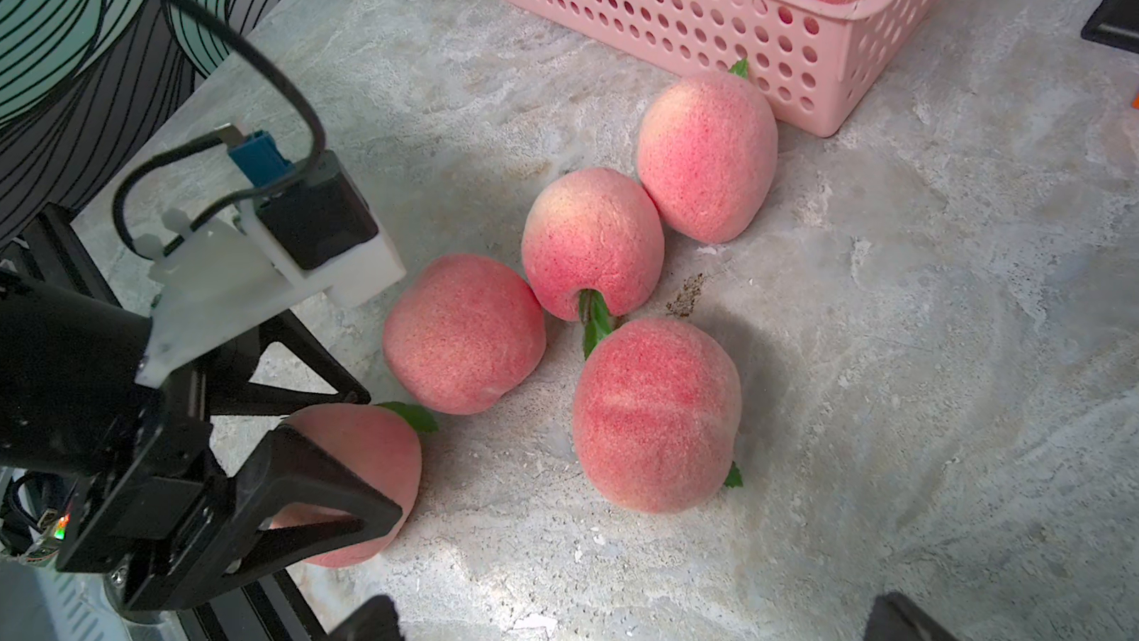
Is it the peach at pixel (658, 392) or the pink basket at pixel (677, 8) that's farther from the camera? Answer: The pink basket is farther.
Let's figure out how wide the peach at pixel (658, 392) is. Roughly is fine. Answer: The peach at pixel (658, 392): about 7 cm.
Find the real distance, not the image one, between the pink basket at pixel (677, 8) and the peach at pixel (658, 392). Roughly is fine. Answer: Approximately 22 cm.
